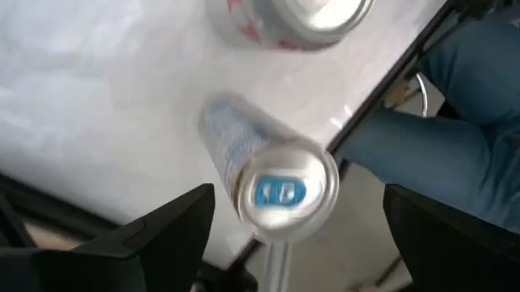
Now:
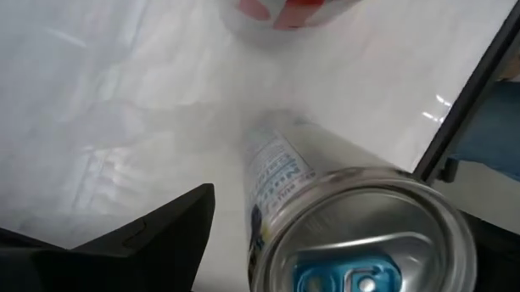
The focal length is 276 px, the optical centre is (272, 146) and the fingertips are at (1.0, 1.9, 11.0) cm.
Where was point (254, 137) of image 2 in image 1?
[221, 115]
